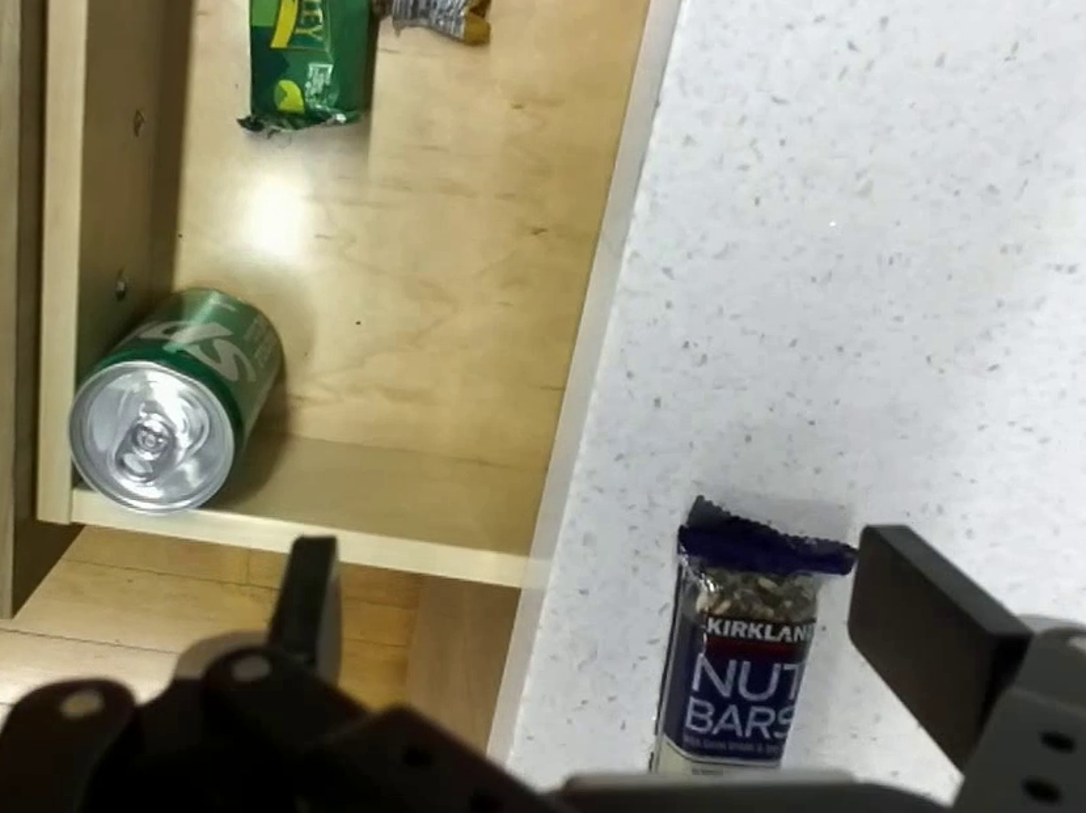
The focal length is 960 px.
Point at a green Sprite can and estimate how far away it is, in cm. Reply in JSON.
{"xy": [173, 397], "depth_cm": 30.5}
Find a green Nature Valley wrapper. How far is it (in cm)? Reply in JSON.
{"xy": [330, 54], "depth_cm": 33.3}
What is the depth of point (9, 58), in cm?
26.7
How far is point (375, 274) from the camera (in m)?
0.395
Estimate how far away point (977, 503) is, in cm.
26.2
